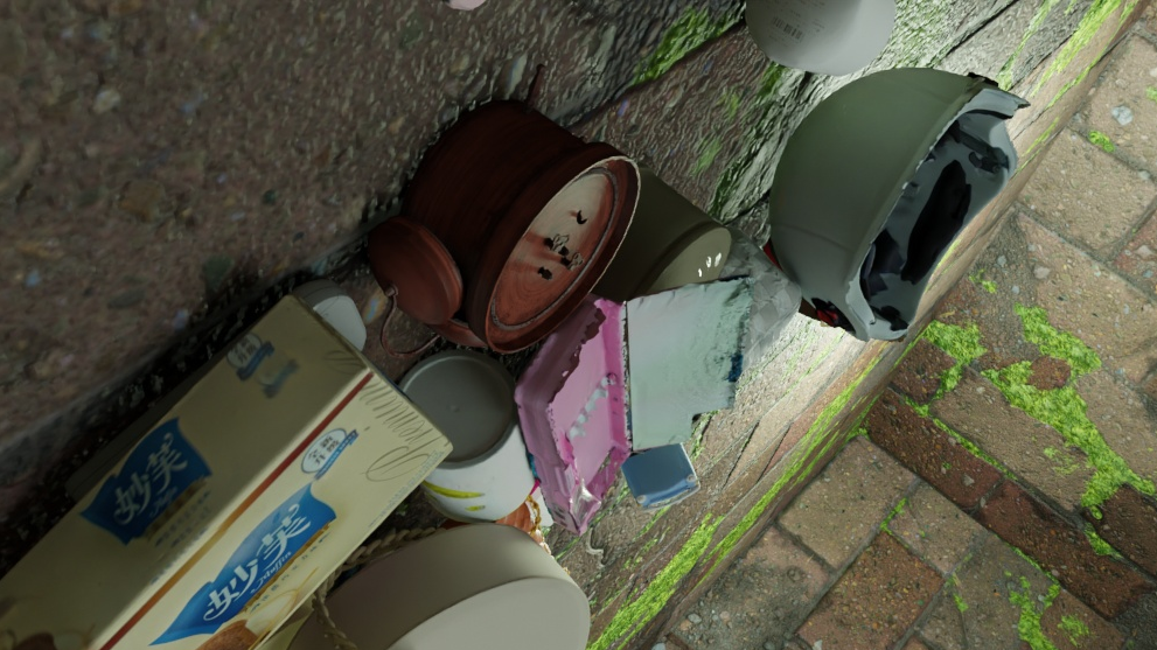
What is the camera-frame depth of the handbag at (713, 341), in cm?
90.7
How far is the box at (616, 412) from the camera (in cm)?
70.0
